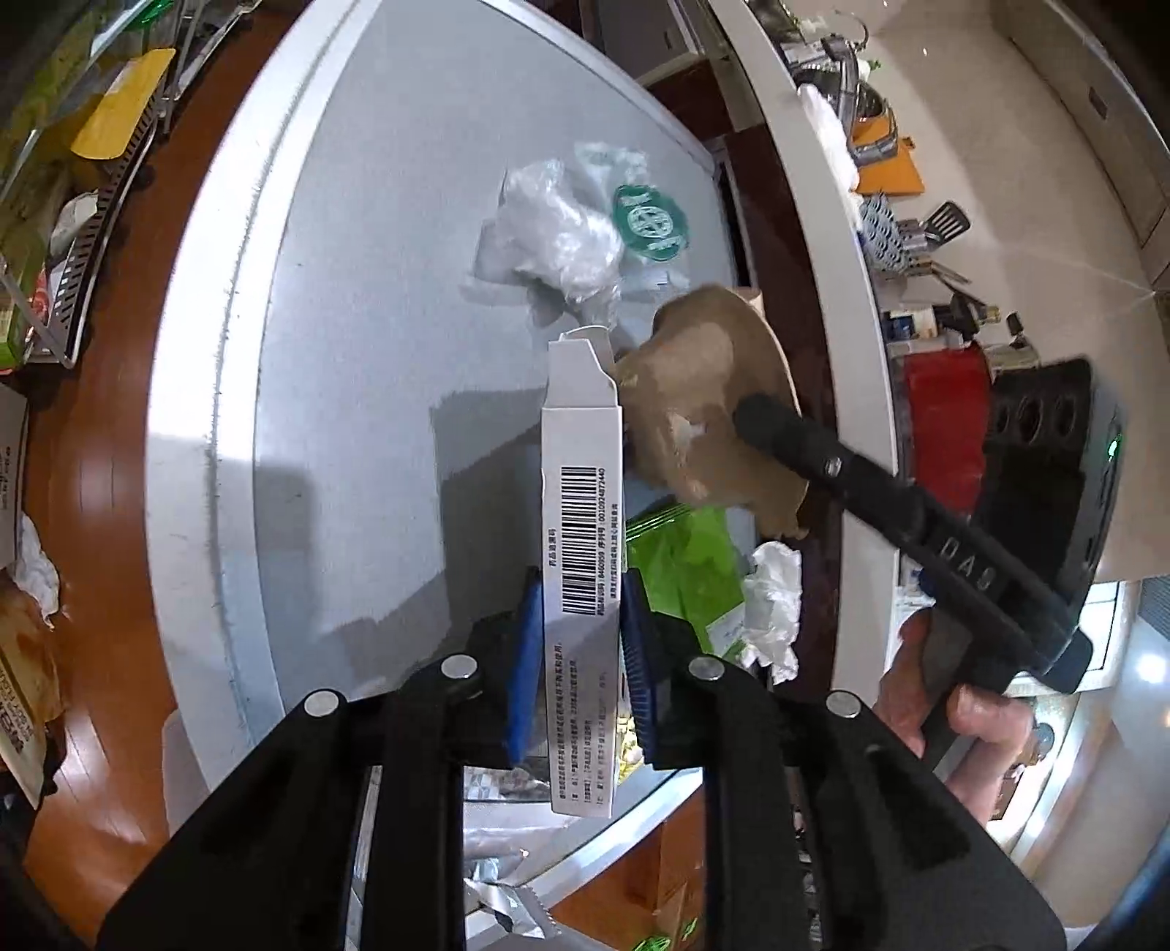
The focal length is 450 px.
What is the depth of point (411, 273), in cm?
13.5
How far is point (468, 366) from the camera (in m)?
0.15
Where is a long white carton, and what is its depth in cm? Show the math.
Pixel: (583, 519)
Opposite edges: (543, 573), (620, 572)
Span in pixels = √((620 − 543)² + (573 − 572)²) = 77 px
True span ≈ 1.8 cm
Depth = focal length × true span ÷ span in pixels = 450 × 1.8 ÷ 77 = 10.5 cm
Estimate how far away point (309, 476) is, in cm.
11.1
